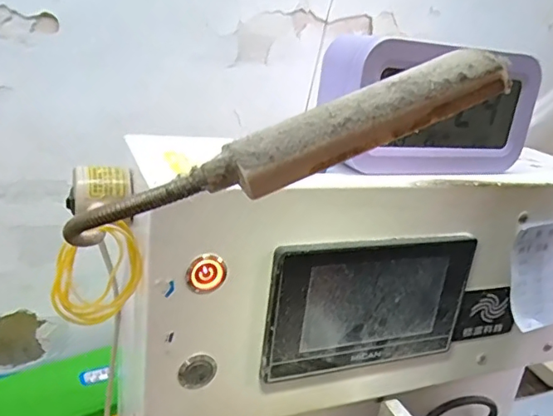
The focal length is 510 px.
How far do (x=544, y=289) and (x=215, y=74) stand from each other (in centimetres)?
34.3

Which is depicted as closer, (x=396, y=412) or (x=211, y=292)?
(x=211, y=292)

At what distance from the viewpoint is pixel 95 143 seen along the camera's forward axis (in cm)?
48.4

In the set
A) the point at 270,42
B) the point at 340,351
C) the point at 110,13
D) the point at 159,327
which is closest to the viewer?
the point at 159,327

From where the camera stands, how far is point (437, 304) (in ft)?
1.082

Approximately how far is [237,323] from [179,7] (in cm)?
31.0

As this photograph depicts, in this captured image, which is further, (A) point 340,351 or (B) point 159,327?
(A) point 340,351

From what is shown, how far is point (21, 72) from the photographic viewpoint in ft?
1.433

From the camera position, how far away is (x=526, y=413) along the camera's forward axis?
2.039 ft

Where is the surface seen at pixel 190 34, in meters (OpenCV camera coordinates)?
(-0.080, -0.160, 0.476)

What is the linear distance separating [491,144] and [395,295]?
0.119 meters

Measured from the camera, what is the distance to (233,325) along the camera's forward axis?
0.928 feet

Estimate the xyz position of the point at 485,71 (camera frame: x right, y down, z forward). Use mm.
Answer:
(65, -42, 160)

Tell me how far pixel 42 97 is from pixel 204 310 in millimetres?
290

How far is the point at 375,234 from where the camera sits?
298 millimetres

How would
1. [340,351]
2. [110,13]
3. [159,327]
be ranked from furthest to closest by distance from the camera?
[110,13] > [340,351] > [159,327]

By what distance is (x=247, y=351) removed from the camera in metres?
0.294

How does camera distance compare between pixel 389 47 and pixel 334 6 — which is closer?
pixel 389 47

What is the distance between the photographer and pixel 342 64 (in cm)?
29.1

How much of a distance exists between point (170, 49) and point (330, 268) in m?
0.289

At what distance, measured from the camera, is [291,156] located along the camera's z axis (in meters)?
0.146

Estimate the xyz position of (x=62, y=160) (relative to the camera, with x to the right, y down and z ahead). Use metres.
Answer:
(-0.198, -0.044, 0.476)

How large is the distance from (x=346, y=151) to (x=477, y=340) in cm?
27.3
